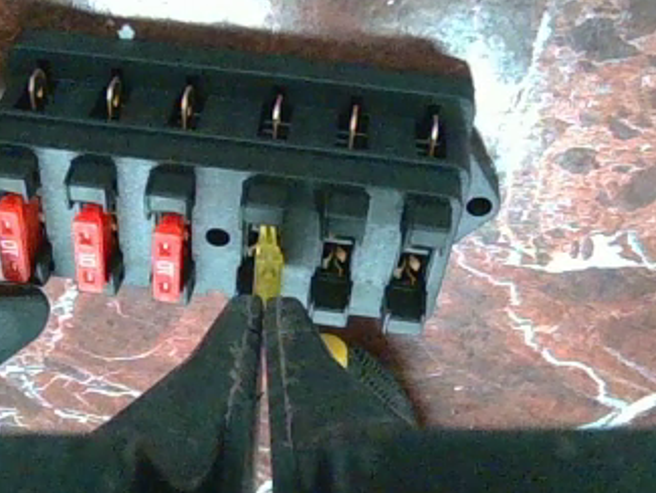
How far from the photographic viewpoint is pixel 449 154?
0.490ft

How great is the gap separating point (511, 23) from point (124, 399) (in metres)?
0.158

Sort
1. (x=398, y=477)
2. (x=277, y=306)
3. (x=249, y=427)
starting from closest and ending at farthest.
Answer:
(x=398, y=477)
(x=249, y=427)
(x=277, y=306)

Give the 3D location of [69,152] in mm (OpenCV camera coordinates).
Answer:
(-47, -17, 141)

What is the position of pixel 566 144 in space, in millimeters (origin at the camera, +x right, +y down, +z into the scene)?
(49, -21, 166)

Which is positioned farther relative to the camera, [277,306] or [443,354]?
[443,354]

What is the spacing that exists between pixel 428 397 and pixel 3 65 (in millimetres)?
142

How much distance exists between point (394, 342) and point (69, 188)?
0.334ft

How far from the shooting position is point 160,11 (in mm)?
150

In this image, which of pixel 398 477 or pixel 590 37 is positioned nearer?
pixel 398 477

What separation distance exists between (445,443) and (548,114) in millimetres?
137

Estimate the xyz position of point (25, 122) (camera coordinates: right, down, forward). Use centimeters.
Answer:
(-5.7, -2.3, 14.3)

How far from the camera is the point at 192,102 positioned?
0.152 m

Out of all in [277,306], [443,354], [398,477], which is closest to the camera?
[398,477]

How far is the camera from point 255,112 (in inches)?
5.91

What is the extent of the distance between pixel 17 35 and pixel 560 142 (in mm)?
113

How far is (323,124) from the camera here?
0.150m

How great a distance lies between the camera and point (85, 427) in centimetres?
25.0

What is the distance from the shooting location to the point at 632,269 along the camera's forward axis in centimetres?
18.9

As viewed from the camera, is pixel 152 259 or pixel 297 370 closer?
pixel 297 370

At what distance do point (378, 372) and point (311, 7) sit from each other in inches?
3.77

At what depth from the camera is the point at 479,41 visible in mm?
151

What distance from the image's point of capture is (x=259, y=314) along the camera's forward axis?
5.11 inches
